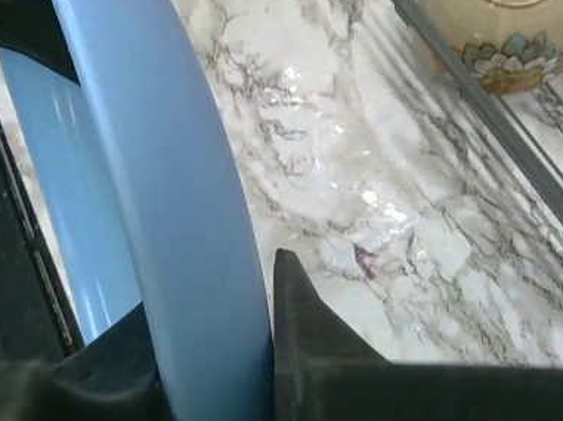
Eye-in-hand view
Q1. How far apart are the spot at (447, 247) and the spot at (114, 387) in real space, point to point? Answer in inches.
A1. Straight line: 13.8 in.

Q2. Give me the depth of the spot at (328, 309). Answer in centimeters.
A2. 10.2 cm or so.

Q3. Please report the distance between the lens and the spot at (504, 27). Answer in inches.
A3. I'd estimate 13.1 in.

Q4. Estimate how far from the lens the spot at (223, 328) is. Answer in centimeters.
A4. The depth is 8.0 cm.

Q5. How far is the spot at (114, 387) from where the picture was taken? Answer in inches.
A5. It's roughly 2.6 in from the lens.

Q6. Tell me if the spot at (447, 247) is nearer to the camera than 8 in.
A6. no

